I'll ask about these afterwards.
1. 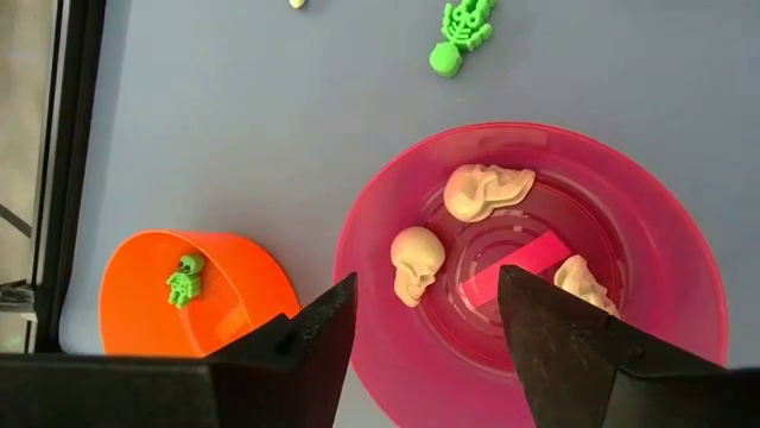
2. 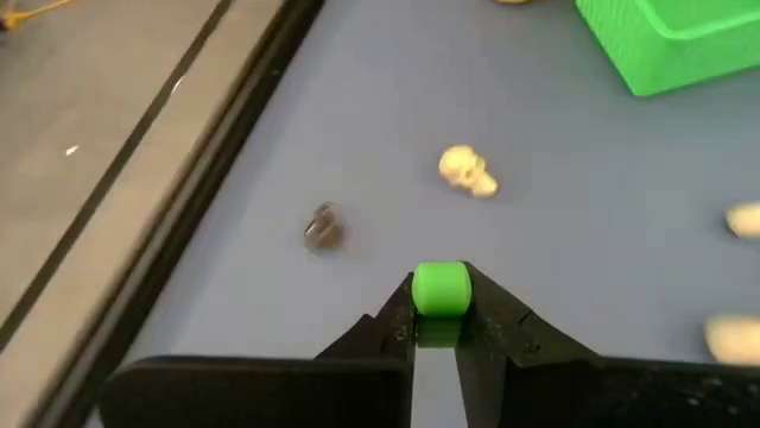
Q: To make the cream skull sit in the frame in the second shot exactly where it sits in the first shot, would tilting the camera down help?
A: no
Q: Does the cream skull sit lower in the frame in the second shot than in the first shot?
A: no
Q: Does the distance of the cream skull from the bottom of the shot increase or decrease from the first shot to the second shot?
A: increase
